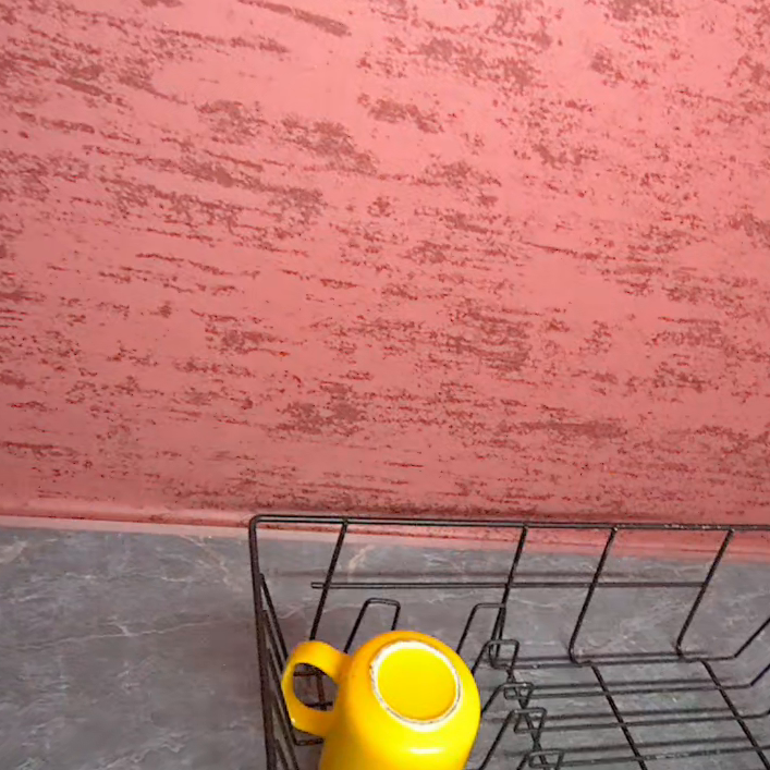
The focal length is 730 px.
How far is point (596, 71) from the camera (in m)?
0.480
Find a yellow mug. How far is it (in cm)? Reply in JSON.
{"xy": [395, 729], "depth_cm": 38.0}
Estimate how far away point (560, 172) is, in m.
0.515
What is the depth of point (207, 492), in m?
0.629
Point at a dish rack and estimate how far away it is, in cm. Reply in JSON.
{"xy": [679, 674], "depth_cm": 63.2}
